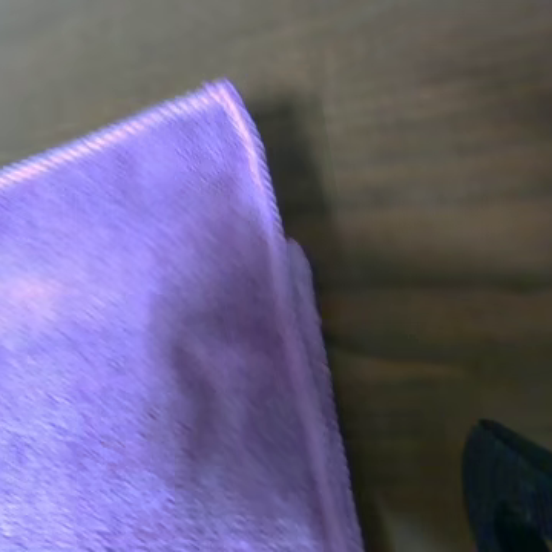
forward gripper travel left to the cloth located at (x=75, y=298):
3.3 inches.
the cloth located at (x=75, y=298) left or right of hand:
Left.
